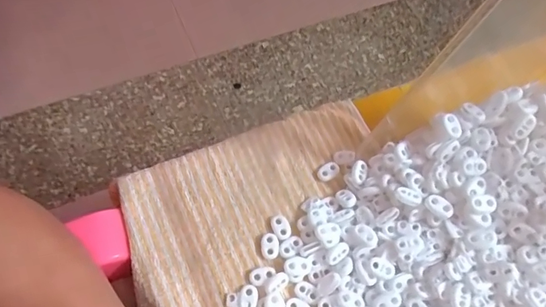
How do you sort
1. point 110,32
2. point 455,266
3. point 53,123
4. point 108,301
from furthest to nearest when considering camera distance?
point 110,32, point 53,123, point 455,266, point 108,301

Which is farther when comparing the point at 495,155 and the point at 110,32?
the point at 110,32

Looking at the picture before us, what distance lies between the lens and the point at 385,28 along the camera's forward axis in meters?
1.193

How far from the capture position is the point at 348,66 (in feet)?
3.689

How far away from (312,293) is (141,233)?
0.155 m

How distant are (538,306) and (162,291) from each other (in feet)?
0.936

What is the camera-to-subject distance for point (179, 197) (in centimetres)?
39.6

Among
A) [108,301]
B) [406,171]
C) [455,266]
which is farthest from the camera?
[406,171]

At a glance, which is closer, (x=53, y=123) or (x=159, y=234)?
(x=159, y=234)

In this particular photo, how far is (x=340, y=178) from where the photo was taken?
16.36 inches

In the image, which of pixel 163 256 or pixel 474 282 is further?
pixel 163 256

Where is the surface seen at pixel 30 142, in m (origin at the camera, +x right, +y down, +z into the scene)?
(-0.514, -0.023, 0.934)

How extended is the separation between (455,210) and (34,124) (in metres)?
0.890

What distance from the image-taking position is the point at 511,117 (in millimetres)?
364

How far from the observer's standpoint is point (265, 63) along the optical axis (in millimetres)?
1106

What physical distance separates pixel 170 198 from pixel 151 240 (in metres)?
0.039

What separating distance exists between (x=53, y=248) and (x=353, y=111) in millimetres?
295

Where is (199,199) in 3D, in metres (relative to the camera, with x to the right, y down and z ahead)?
(-0.066, 0.042, 0.397)

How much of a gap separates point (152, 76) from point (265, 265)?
0.770m

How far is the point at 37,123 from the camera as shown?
0.946 m

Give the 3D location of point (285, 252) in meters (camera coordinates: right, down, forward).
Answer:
(0.011, 0.085, 0.378)

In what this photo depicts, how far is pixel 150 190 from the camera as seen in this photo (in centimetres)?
39.5

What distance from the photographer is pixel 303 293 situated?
0.365m
